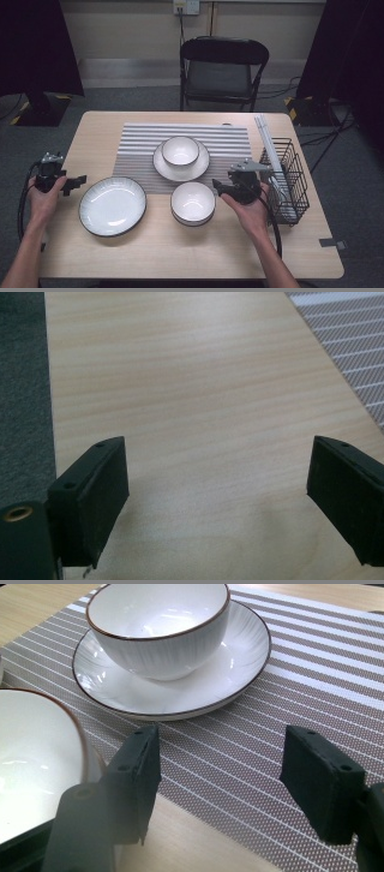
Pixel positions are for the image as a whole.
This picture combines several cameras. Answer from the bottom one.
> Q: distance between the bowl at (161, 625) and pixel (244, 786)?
16.5 centimeters.
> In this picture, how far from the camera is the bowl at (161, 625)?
24.6 centimeters.
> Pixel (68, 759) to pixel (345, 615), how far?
32.5 centimeters.
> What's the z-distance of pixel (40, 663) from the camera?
29.3 centimeters.
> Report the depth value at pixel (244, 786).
18.2 centimeters.
